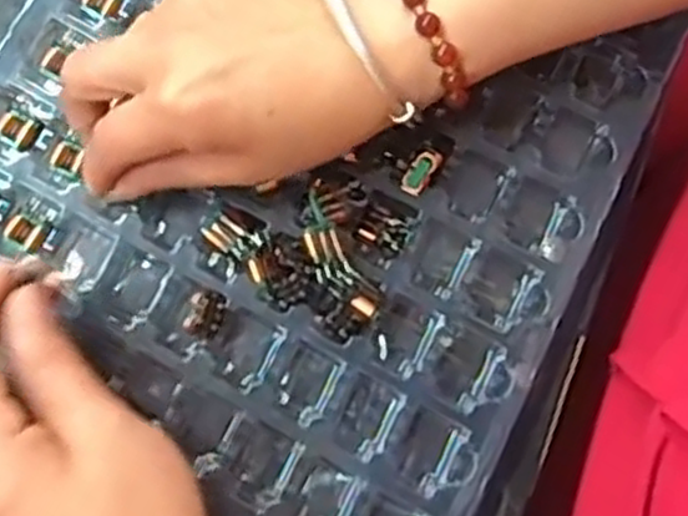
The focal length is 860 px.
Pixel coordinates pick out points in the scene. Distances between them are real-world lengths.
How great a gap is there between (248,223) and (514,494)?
13.6 centimetres

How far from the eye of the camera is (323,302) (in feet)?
1.059

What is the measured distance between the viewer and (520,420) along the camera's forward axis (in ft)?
1.114

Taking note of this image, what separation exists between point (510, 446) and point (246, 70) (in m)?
0.173

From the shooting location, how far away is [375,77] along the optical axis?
0.271 m

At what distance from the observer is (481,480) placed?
0.333 metres

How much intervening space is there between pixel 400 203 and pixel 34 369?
0.143 metres

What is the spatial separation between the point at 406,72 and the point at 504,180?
7.4 cm

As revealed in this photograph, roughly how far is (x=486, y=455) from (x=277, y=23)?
175 millimetres

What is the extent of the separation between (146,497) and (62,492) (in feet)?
0.081

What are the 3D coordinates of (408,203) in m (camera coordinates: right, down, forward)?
(0.024, -0.022, 0.330)

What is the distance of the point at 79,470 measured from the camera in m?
0.252

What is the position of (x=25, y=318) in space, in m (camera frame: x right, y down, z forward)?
(-0.099, 0.018, 0.271)

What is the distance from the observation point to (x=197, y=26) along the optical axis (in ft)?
0.863

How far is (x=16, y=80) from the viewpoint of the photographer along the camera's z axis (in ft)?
1.075

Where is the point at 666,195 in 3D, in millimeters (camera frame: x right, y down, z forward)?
(163, -34, 449)

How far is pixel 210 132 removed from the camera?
26.5 centimetres

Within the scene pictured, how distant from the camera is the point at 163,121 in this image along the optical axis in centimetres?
26.2
